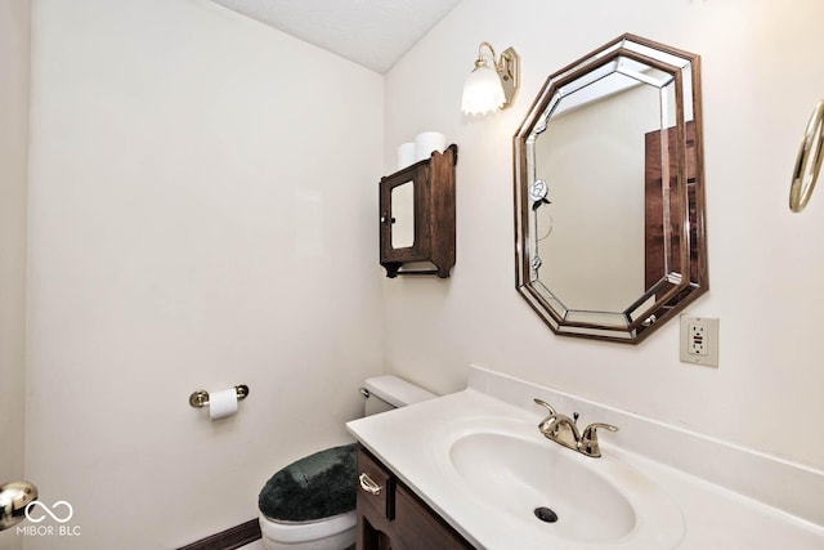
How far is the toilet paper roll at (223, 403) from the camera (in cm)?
135.8
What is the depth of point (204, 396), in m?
1.348
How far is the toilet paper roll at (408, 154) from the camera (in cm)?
150.4
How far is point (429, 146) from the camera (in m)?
1.396
